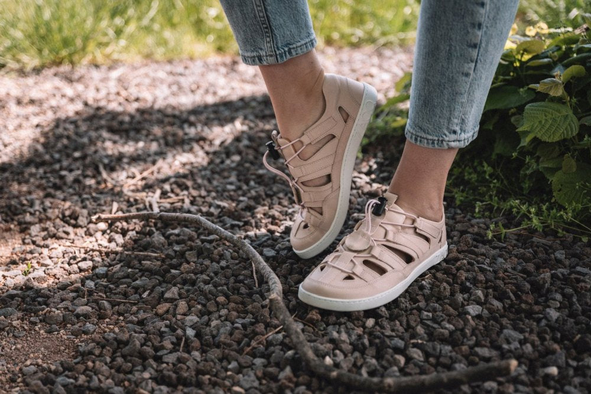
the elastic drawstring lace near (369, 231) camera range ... 102 centimetres
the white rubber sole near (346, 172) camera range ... 110 centimetres
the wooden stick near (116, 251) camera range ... 119 centimetres
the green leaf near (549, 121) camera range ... 109 centimetres
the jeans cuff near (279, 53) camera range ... 100 centimetres
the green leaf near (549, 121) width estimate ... 5 centimetres
